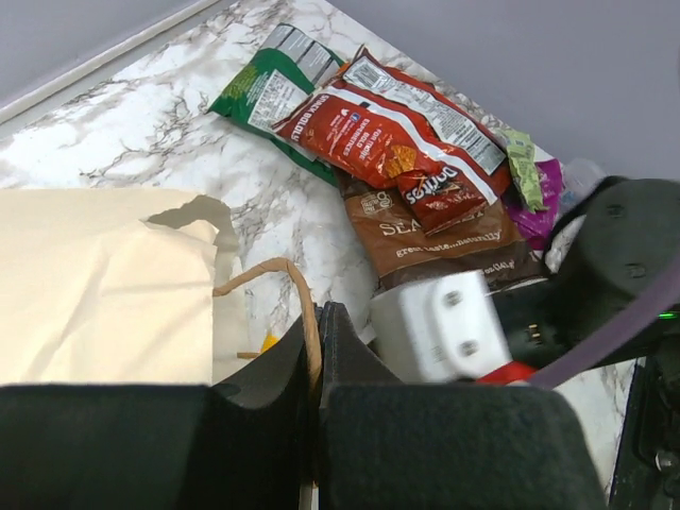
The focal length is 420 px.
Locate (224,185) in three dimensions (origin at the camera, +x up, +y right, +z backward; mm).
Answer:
(82, -129, -451)

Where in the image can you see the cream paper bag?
(97, 288)

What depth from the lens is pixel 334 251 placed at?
453mm

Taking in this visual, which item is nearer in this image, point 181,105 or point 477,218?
point 477,218

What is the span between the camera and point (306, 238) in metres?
0.450

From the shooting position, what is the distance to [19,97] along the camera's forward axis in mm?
430

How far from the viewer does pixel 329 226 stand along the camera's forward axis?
0.465 m

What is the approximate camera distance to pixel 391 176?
404mm

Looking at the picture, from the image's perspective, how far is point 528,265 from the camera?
405 millimetres

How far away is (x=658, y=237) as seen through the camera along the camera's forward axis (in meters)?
0.163

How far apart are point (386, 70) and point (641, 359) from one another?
1.527 feet

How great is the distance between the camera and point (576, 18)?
529 millimetres

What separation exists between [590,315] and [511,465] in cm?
18.7

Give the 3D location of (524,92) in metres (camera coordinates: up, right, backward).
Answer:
(0.253, 0.272, -0.622)

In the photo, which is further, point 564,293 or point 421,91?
point 421,91

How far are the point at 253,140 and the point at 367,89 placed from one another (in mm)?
143

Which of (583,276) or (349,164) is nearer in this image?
(583,276)

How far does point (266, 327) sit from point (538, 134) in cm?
52.8
